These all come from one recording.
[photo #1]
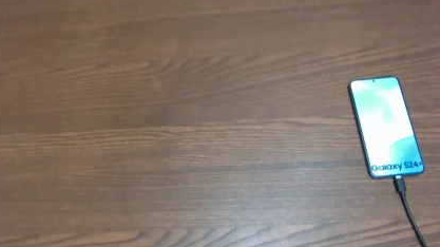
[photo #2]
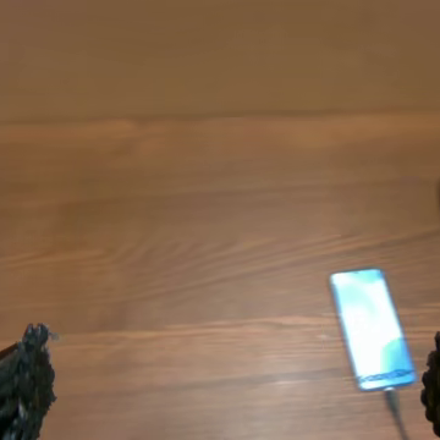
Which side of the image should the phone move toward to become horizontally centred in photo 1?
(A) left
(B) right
A
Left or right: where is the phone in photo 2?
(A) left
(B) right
B
